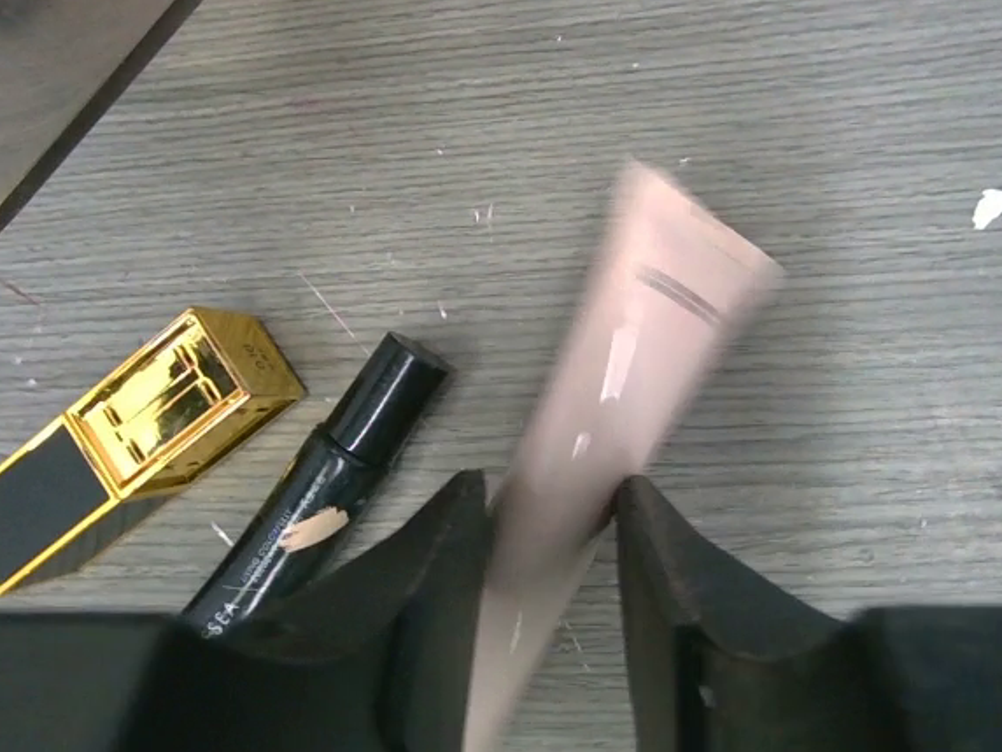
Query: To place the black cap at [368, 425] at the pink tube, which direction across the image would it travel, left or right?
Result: right
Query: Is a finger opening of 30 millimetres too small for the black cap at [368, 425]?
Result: no
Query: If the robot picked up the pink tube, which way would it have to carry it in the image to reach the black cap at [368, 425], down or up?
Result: down
